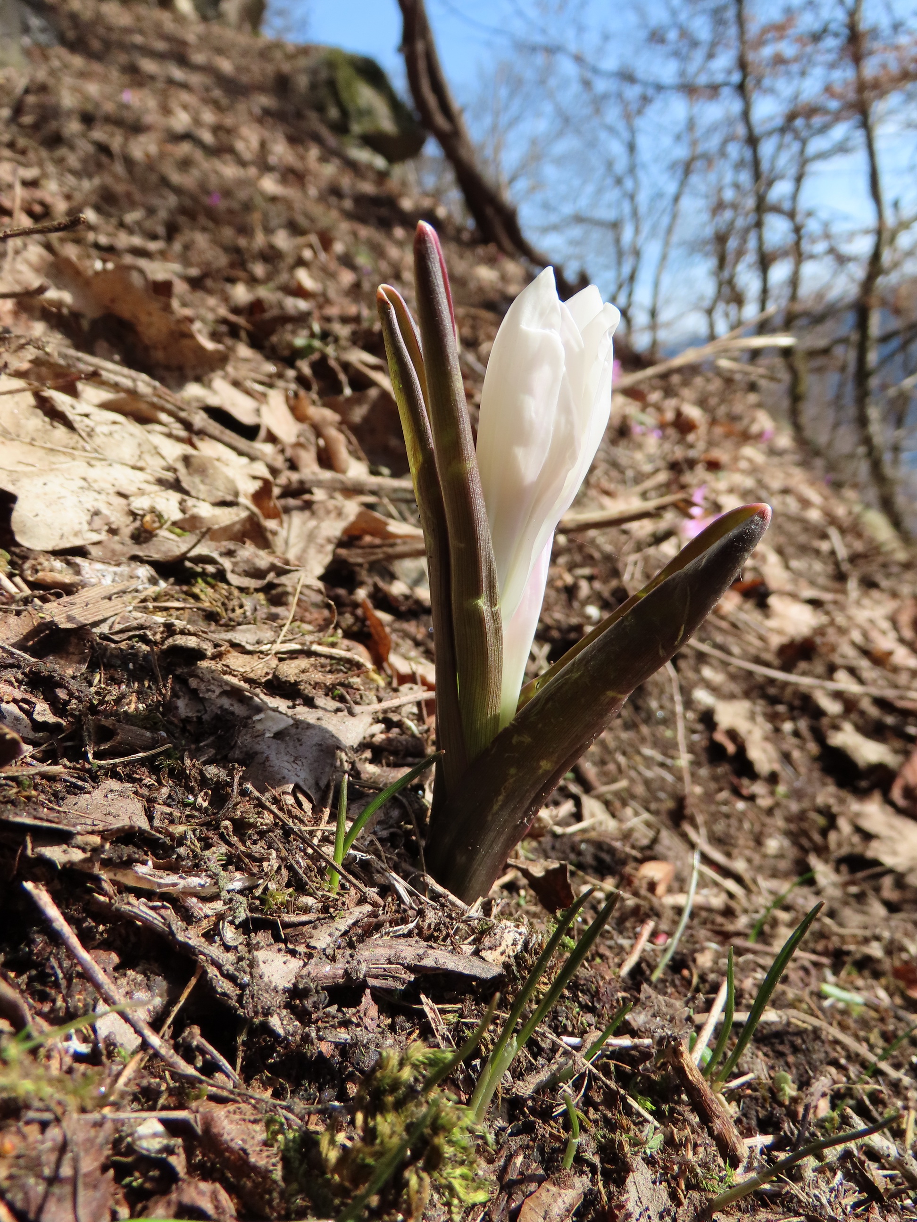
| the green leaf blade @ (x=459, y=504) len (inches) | 3.3 |
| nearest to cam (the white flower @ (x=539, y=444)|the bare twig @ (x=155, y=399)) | white flower |
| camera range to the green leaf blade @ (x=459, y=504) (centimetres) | 13.0 |
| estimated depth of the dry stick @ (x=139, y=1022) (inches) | 4.4 |
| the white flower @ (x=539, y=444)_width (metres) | 0.019 |
